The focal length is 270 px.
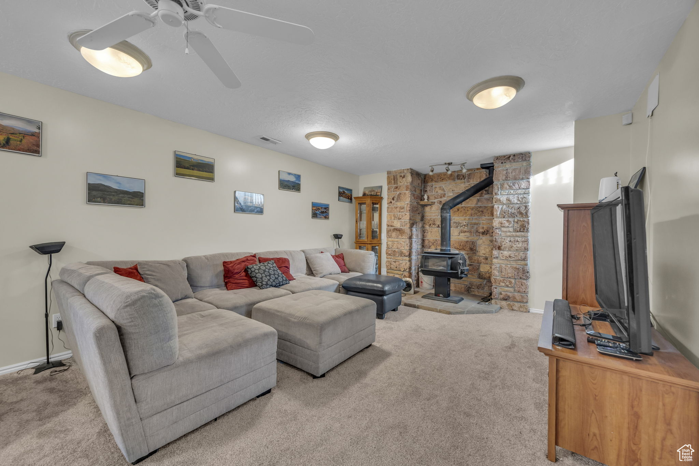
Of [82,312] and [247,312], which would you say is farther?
[247,312]

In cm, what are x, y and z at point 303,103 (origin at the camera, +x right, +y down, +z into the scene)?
(-44, -126, 264)

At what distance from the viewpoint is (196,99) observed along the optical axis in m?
2.62

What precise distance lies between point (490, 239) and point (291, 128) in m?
3.99

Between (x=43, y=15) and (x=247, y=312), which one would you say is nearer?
(x=43, y=15)

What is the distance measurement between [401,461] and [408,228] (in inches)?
168

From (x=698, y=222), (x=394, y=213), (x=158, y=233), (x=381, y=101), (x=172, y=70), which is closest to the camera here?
(x=698, y=222)

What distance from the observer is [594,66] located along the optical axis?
199 cm

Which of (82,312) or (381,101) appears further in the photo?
(381,101)

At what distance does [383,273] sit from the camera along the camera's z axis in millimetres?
5742

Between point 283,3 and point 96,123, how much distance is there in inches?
94.9

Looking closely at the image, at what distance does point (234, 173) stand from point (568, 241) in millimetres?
3866

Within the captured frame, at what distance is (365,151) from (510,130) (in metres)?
1.96

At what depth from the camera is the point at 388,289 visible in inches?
143

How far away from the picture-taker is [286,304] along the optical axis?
250 centimetres

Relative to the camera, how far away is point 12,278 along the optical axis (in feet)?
7.32

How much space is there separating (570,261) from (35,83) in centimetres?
473

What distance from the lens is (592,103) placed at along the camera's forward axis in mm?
2539

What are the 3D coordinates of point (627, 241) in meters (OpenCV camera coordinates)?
(1.18, 0.03, 1.15)

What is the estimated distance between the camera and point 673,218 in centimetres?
156

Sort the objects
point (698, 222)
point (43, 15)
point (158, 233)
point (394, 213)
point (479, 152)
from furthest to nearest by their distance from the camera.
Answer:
point (394, 213)
point (479, 152)
point (158, 233)
point (43, 15)
point (698, 222)

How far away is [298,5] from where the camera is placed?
1.48 m

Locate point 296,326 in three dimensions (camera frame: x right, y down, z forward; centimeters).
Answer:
(-44, 77, 223)
